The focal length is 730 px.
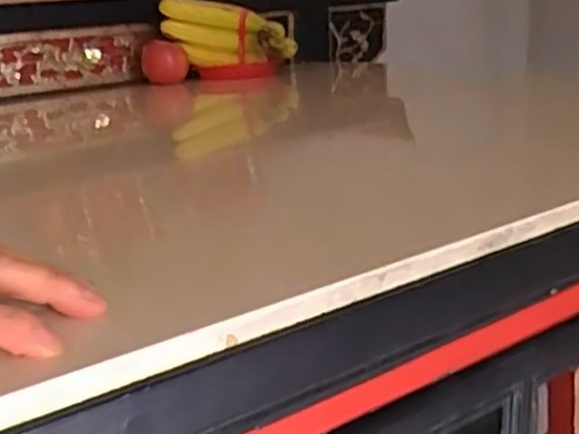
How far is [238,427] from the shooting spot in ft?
0.986

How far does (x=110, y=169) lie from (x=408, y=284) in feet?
3.561

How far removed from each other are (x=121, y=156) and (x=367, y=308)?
1080 millimetres

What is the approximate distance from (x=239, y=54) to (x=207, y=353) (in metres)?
1.037

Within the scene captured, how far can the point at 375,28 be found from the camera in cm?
167.9

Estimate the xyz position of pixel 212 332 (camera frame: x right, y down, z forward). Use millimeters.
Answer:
(-30, 45, 284)

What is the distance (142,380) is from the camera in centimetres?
26.8

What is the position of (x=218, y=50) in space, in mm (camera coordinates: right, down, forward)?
(-124, -289, 1271)

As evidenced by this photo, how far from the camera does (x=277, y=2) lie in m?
1.510

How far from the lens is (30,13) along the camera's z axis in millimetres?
1204

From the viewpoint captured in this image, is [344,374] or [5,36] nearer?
[344,374]

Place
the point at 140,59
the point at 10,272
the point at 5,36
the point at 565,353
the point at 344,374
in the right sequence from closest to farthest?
the point at 10,272 < the point at 344,374 < the point at 565,353 < the point at 5,36 < the point at 140,59

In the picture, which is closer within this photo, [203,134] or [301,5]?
[203,134]

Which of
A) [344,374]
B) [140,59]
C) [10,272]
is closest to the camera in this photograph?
[10,272]

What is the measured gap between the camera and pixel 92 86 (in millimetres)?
1306

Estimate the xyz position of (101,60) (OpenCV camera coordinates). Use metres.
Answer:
(-0.331, -0.275, 1.273)

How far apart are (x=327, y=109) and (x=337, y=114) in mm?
27

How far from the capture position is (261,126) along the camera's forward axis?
129.3cm

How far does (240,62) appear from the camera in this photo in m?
1.260

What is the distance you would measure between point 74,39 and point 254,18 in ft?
1.014

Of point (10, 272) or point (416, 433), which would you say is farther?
point (416, 433)

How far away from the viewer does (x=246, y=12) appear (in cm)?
126.1

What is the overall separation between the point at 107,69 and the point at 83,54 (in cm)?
5.0
